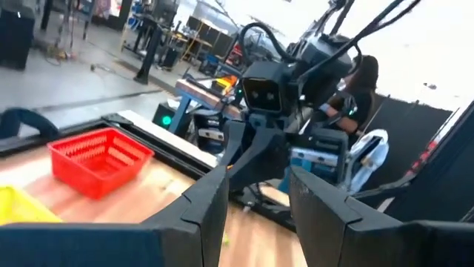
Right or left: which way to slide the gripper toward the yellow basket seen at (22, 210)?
Looks like left.
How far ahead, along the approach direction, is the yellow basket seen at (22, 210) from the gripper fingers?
About 137 mm.
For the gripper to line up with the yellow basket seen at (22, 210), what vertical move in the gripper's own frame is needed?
It's 123 mm down.
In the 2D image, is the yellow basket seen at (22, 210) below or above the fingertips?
The yellow basket seen at (22, 210) appears below the fingertips in the 2D image.
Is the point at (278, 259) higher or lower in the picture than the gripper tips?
The point at (278, 259) is lower in the picture.
